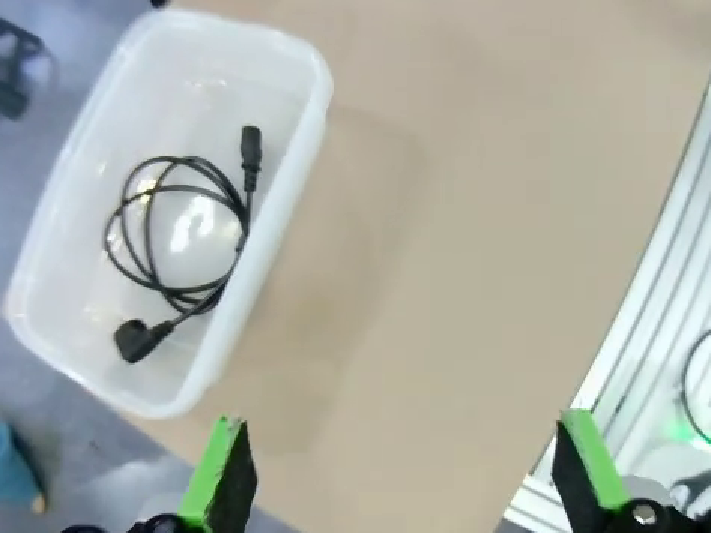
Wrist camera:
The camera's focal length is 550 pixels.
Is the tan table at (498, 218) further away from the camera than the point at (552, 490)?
Nope
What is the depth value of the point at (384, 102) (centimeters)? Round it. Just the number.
53
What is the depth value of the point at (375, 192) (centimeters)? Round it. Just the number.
52
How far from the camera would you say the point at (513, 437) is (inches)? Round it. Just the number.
19
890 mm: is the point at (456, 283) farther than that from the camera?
Nope
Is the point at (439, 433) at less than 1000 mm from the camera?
Yep
